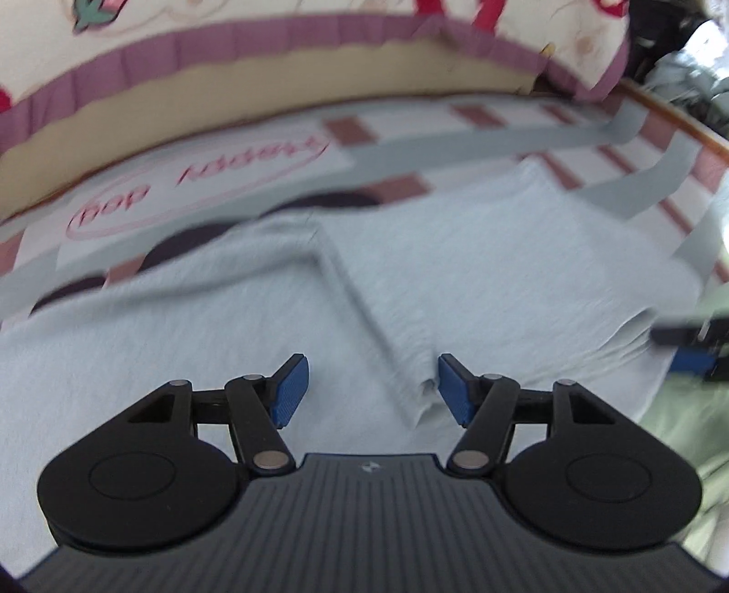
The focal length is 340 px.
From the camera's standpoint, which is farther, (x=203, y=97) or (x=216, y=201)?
(x=203, y=97)

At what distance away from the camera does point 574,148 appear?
0.354 metres

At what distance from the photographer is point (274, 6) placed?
0.901 ft

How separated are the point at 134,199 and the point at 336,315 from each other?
209 millimetres

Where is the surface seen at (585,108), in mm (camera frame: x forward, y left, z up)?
(493, -426, 364)

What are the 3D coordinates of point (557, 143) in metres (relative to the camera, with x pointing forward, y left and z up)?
(0.353, -0.240, 0.191)

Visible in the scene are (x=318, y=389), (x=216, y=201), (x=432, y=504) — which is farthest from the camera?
(x=216, y=201)

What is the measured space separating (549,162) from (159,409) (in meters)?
0.390

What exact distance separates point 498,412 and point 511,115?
1.439ft

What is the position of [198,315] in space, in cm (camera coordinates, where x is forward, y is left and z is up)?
(17.7, 9.5, -1.2)

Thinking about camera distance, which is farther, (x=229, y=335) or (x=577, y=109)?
(x=577, y=109)

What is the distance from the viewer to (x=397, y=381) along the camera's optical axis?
157 mm

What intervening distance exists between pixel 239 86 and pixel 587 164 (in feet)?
1.424

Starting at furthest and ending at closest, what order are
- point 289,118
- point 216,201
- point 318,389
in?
point 289,118 → point 216,201 → point 318,389

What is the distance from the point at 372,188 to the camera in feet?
0.830

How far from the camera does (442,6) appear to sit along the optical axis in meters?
0.327

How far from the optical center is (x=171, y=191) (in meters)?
0.240

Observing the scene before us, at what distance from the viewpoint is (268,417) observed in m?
0.080

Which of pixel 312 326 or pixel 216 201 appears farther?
pixel 216 201

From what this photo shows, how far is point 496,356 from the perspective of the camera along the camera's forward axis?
0.171 meters

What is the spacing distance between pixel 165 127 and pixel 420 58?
0.369m

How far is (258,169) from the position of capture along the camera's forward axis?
259 millimetres

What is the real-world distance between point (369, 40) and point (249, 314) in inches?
15.70
